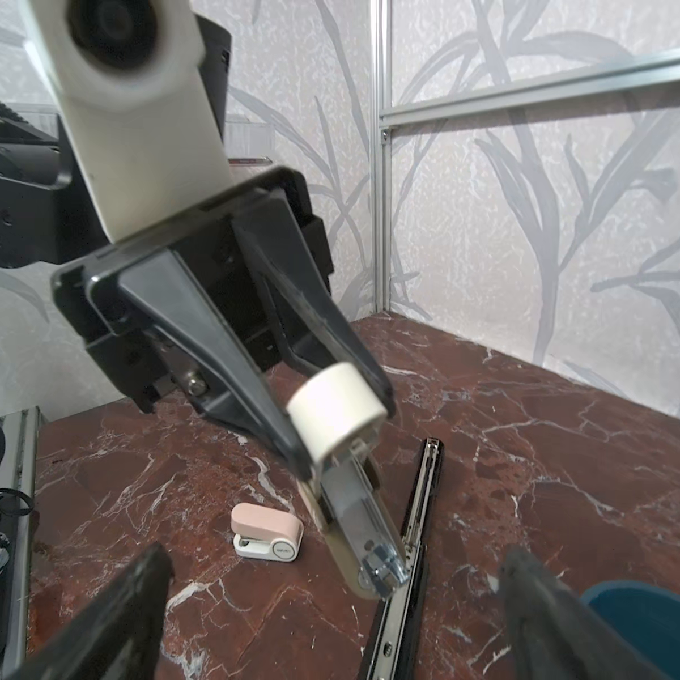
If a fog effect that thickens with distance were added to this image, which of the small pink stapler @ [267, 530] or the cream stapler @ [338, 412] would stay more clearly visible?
the cream stapler

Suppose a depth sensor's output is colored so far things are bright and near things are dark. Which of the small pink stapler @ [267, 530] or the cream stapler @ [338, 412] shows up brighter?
the small pink stapler

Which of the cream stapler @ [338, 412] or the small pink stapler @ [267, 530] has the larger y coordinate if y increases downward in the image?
the small pink stapler

